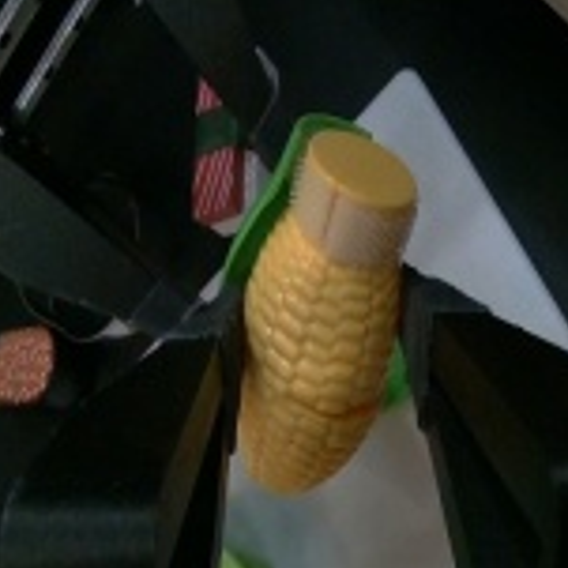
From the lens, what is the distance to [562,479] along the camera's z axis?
7.3cm

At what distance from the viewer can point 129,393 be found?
96 millimetres

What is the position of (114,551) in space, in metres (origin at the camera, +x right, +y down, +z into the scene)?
(-0.020, 0.024, 0.073)

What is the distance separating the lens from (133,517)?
74mm

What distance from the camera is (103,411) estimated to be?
91 millimetres

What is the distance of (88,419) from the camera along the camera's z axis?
0.089 m

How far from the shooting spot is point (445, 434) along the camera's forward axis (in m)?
0.120

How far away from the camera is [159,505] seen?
0.075 meters

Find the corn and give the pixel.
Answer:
(332,314)

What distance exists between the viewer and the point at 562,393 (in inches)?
3.40
